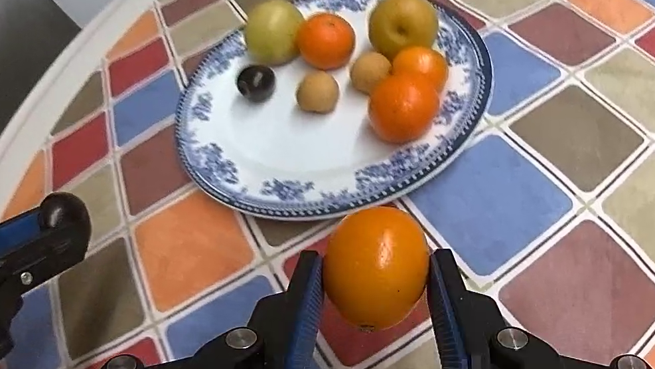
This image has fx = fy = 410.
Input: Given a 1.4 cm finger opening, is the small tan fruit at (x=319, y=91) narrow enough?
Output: nope
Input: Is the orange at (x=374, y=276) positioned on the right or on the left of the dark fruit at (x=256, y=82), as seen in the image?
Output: right
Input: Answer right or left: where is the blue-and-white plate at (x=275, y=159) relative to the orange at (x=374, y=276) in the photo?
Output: left
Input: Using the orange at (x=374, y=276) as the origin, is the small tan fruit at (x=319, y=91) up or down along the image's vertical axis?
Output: up
